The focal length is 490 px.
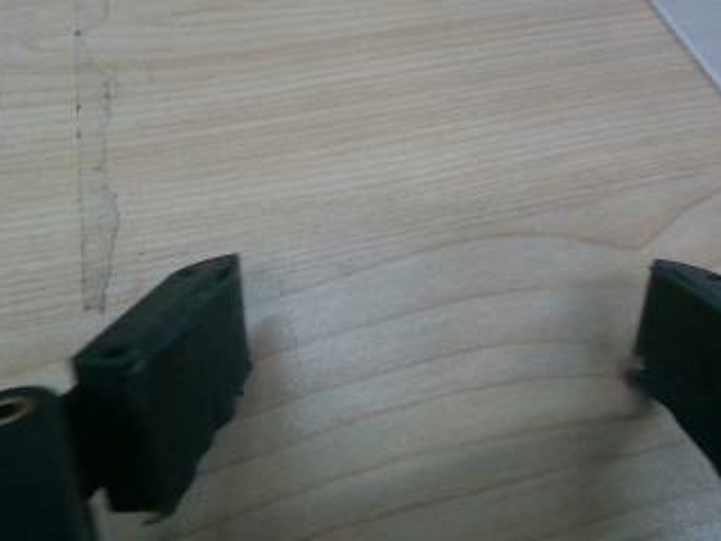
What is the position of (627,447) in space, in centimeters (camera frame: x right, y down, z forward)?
(5.2, 3.4, 9.1)

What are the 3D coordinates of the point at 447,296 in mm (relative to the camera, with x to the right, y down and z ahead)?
(19, 6, 108)

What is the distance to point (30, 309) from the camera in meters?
0.113

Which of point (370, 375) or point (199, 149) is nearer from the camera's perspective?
point (370, 375)

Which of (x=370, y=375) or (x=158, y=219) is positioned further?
(x=158, y=219)

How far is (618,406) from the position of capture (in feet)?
0.309

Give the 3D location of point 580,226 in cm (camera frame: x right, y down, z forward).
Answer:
(5.3, -1.1, 11.3)

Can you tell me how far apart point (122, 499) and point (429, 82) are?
121 mm

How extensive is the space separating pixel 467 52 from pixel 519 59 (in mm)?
15

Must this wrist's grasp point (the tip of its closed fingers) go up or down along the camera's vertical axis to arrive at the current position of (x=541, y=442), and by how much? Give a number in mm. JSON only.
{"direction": "down", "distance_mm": 26}

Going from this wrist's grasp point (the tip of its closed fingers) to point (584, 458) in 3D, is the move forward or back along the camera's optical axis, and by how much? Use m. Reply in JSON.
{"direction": "back", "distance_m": 0.022}

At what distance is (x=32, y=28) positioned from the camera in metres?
0.156

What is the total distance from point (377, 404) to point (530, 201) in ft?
0.201

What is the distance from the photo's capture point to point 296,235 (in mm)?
117

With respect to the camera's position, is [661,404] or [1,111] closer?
[661,404]

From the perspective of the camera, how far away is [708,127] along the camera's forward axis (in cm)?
12.4

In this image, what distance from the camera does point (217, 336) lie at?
80mm

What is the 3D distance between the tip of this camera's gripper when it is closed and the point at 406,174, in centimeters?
3.4

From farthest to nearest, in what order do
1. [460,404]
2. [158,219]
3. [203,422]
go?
1. [158,219]
2. [460,404]
3. [203,422]

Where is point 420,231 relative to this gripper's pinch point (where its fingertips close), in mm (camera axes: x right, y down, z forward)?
(-4, -17, 3)

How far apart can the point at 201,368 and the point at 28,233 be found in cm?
7.7

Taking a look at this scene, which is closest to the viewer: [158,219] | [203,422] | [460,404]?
[203,422]

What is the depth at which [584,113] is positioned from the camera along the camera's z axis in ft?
0.423

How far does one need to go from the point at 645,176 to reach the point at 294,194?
89mm

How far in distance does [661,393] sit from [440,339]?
0.043 metres

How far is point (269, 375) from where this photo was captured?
10.3cm

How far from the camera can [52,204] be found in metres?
0.126
